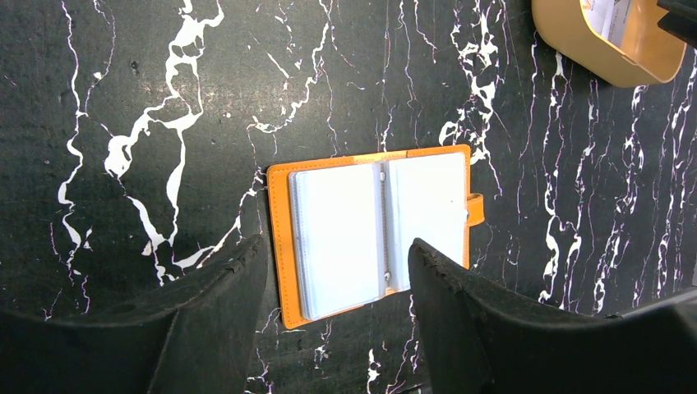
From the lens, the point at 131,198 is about 178mm away.
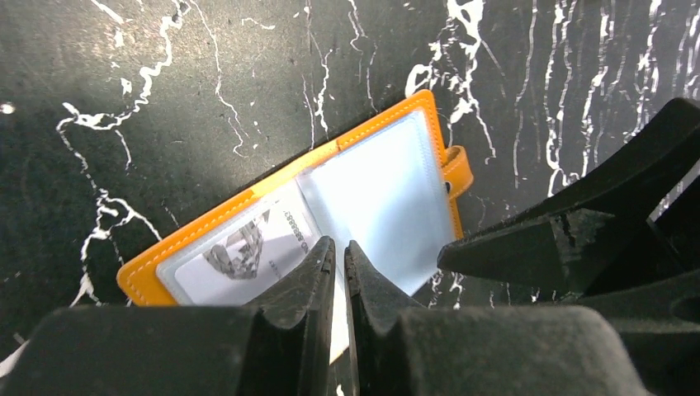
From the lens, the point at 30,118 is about 106mm away.
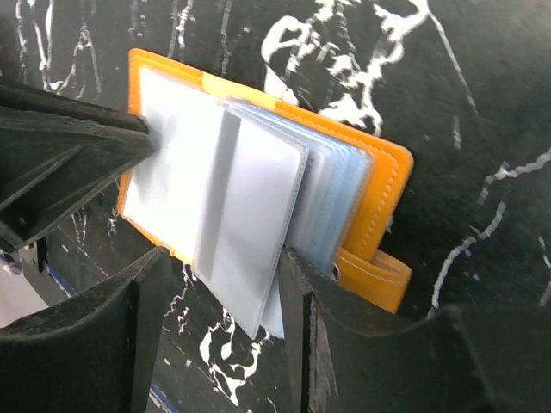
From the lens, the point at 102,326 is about 72mm away.
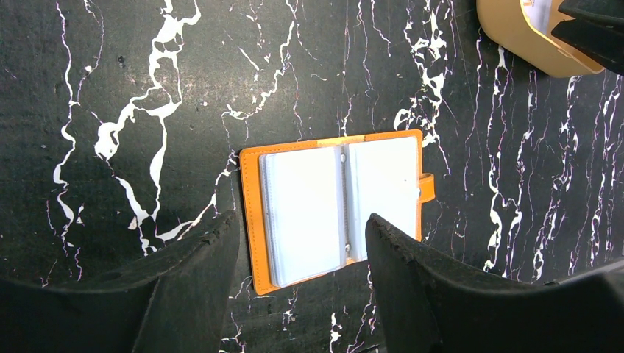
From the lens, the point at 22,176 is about 159mm away.
